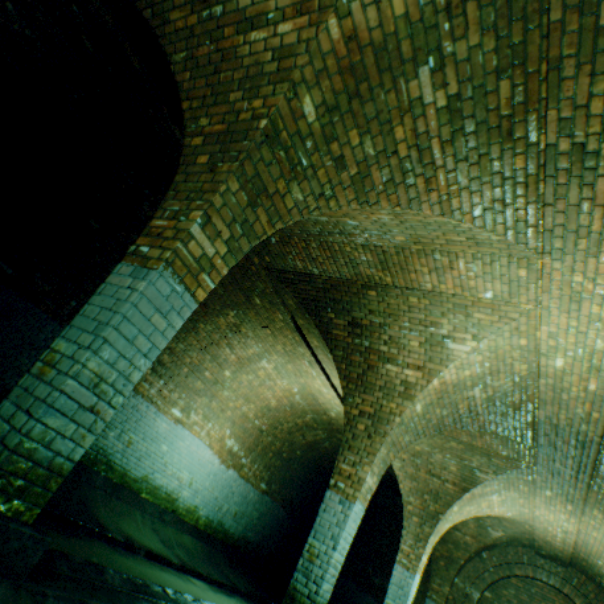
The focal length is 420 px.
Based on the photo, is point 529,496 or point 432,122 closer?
point 432,122

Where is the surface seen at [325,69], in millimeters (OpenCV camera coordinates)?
(168, -1737, 3064)

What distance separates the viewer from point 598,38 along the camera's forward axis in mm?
2797

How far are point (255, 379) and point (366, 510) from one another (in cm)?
813

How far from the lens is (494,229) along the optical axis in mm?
4411

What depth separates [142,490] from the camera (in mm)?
9428

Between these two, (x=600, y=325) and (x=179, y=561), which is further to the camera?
(x=179, y=561)

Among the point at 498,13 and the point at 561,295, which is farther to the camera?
the point at 561,295

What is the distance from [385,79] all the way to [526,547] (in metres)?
14.8

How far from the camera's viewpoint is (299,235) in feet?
20.3

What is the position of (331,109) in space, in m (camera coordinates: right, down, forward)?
(0.22, -1.53, 3.27)

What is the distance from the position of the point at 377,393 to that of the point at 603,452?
3.67 metres

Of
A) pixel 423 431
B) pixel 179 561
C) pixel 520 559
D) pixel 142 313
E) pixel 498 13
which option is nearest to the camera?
pixel 142 313

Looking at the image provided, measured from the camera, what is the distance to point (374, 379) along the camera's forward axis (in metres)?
6.89

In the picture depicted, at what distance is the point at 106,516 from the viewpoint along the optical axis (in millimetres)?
7878

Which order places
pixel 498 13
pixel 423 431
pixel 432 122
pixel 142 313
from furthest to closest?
pixel 423 431, pixel 432 122, pixel 498 13, pixel 142 313

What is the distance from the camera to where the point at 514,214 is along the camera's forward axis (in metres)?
4.24

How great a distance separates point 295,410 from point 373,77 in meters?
10.4

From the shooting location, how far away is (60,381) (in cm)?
242

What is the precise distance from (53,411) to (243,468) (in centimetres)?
1084

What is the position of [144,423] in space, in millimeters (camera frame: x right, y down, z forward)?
(-3449, 2616, 9142)

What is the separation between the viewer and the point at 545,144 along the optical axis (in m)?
3.50

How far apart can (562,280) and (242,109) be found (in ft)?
12.0
